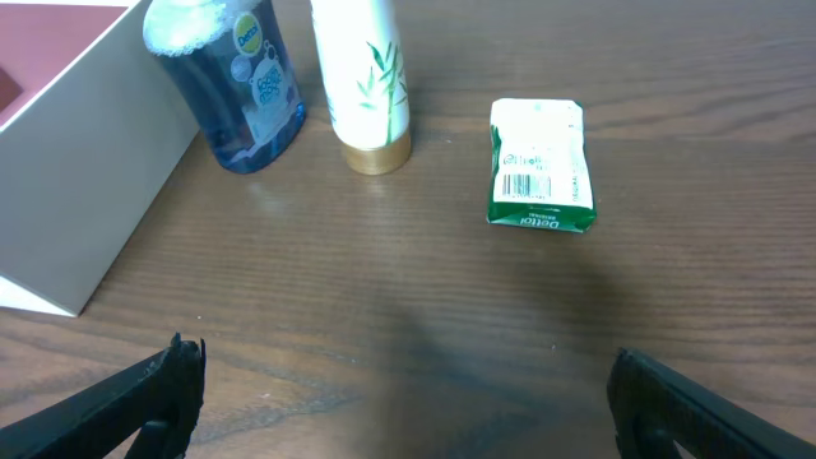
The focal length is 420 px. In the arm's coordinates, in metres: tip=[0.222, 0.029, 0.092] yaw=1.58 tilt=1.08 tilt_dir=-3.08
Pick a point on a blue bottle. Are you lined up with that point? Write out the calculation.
Blue bottle: pixel (213, 40)
Going straight down, the gripper lands at: (428, 453)
Error right in the picture ≈ -0.102 m
Error up in the picture ≈ 0.178 m
Picture right, in the arm's axes = (cos(yaw), sin(yaw)) = (cos(1.58), sin(1.58)) = (-0.009, 1.000)
Picture up, in the arm's axes = (-sin(yaw), cos(yaw)) = (-1.000, -0.009)
Move = error right · picture right + error up · picture up = -0.102 · (-0.009, 1.000) + 0.178 · (-1.000, -0.009) = (-0.177, -0.104) m
New position = tip + move = (0.222, 0.029) + (-0.177, -0.104) = (0.045, -0.075) m
Length of the move = √((-0.177)² + (-0.104)²) = 0.205 m
Lined up (within 0.02 m)? 0.205 ≥ 0.02, so no
